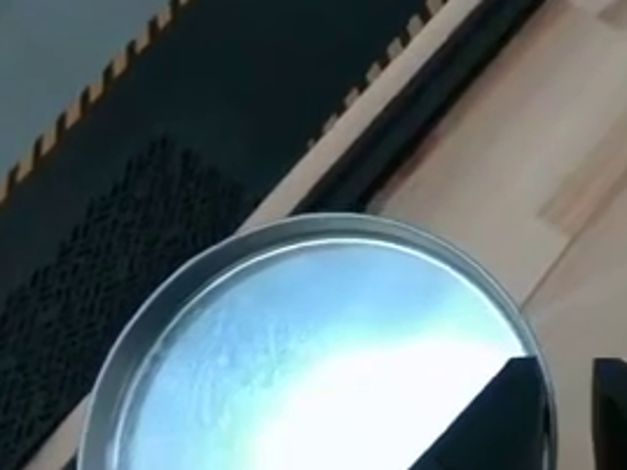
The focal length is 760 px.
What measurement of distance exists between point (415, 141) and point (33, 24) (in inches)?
58.20

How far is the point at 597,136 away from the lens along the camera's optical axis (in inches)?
14.73

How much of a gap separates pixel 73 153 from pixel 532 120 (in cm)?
127.2

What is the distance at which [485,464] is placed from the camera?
0.070 meters

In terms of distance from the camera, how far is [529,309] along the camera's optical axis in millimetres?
353

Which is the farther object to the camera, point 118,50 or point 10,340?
point 118,50

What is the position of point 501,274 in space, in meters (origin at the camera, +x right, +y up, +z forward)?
(0.092, -0.019, 0.363)

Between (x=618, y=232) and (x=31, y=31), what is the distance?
1562mm

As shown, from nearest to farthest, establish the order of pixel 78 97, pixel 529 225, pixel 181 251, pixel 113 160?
pixel 529 225 < pixel 181 251 < pixel 113 160 < pixel 78 97

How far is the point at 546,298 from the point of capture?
35.2 centimetres

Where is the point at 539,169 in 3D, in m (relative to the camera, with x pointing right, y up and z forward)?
(0.116, 0.034, 0.377)

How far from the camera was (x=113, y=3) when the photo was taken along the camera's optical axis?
1.666 meters

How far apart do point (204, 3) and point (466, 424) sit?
159.7 cm

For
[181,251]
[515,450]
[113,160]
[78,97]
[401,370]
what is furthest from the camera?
[78,97]

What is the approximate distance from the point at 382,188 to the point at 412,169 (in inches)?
0.76

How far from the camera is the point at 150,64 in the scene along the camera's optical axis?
1.567 metres

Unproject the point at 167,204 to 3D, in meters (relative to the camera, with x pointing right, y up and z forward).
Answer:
(-0.131, 0.028, 0.766)

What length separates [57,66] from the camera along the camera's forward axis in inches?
64.52

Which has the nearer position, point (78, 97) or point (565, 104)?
point (565, 104)

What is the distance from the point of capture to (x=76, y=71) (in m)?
1.621

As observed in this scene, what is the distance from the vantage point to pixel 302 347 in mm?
117

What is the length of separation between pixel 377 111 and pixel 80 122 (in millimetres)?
1257

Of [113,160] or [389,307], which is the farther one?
[113,160]
